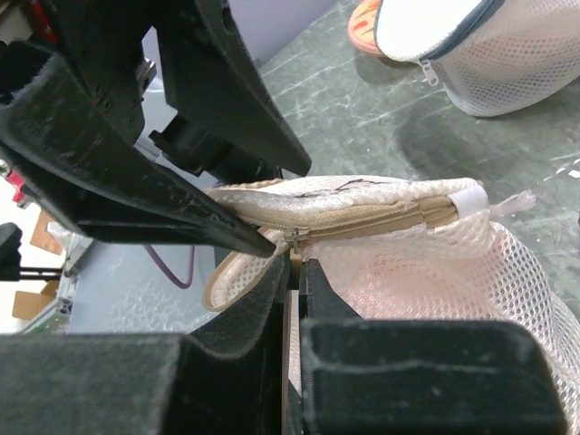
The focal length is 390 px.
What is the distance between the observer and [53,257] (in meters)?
3.03

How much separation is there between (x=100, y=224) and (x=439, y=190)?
0.14 meters

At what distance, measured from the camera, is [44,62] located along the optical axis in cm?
9.1

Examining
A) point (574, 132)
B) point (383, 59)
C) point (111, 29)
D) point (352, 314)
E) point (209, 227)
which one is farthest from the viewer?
point (383, 59)

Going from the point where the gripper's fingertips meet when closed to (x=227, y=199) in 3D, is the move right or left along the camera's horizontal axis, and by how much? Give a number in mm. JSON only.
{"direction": "left", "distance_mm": 29}

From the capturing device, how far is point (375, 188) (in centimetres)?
15.5

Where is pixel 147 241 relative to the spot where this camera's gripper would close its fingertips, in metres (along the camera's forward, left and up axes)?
(0.029, 0.067, 0.007)

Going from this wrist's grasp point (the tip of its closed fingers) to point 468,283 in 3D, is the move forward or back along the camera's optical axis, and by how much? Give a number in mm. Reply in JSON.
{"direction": "forward", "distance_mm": 21}

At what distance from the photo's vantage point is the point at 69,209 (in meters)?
0.14

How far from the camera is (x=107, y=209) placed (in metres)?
0.15

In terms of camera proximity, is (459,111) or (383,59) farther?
(383,59)

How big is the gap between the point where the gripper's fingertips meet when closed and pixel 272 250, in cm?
1.4

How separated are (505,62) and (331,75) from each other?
304mm

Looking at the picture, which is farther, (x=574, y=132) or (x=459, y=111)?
(x=459, y=111)

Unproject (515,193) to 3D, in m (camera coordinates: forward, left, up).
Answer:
(0.311, -0.186, 0.020)

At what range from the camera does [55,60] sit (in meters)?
0.09

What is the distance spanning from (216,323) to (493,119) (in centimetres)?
36.0

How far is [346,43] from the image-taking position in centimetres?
57.9

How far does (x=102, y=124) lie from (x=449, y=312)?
5.92 inches

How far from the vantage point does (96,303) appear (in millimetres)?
697

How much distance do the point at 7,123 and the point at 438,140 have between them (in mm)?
370

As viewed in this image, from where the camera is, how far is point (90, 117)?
0.348ft

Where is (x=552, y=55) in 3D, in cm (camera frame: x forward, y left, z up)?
(27.7, -19.5, 12.0)

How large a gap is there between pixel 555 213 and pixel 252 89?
25.3 cm

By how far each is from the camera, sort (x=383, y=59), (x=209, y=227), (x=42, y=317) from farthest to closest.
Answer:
(x=42, y=317)
(x=383, y=59)
(x=209, y=227)

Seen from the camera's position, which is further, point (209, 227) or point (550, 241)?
point (550, 241)

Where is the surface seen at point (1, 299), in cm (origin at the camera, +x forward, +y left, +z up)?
(270.6, 190.5, -54.2)
